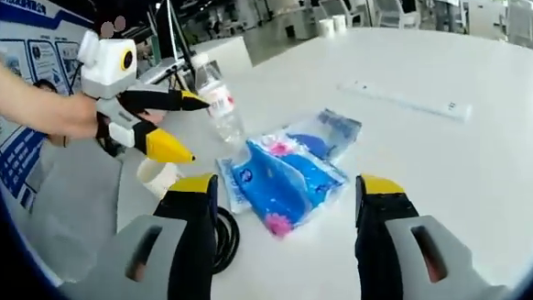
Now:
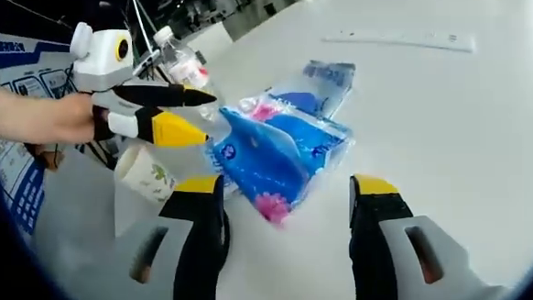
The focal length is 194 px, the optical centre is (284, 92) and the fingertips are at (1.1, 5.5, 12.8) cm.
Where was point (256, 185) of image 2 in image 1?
[268, 207]
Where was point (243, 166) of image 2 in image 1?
[257, 189]
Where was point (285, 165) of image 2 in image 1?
[293, 195]
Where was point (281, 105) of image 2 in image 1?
[296, 145]
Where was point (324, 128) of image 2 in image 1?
[328, 172]
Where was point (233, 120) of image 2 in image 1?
[254, 151]
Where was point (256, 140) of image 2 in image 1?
[272, 172]
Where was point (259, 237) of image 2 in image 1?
[264, 247]
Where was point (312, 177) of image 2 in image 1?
[314, 208]
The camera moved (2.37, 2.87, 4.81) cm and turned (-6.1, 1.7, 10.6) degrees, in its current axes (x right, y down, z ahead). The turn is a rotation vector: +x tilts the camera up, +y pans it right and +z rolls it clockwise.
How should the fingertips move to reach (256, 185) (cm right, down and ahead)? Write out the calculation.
In image 1: (268, 207)
Lens distortion: too large to triangulate
Estimated depth: about 16.4 cm
Right of the camera: about -2.6 cm
Down from the camera: about 8.7 cm
Offset = (right, down, depth) - fingertips = (-2.6, 8.7, 16.4) - (1.1, 5.5, 12.8) = (-3.7, 3.2, 3.6) cm
Between the fingers? no
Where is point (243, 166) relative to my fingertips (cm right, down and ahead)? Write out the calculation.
In image 1: (257, 189)
Lens distortion: too large to triangulate
Estimated depth: about 18.8 cm
Right of the camera: about -4.3 cm
Down from the camera: about 7.7 cm
Offset = (right, down, depth) - fingertips = (-4.3, 7.7, 18.8) - (1.1, 5.5, 12.8) = (-5.4, 2.2, 6.0) cm
Between the fingers? no
